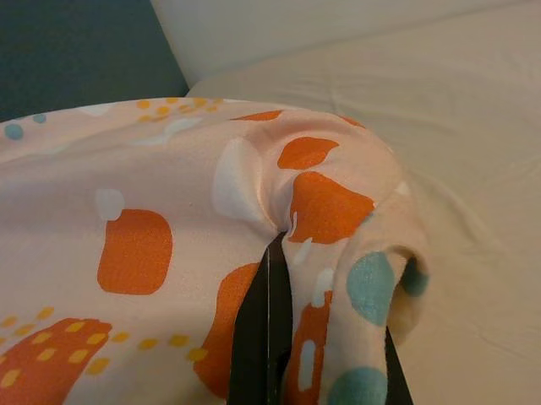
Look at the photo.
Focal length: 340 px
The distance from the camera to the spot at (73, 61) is 50.8 cm.
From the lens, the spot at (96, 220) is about 13.2 cm away.
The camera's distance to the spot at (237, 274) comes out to 10.8 cm.
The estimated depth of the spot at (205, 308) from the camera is 10.3 cm.
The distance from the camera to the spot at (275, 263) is 8.9 cm.
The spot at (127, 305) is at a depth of 11.0 cm.
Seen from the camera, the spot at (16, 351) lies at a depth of 10.7 cm.
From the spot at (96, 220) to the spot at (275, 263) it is 8.1 cm.
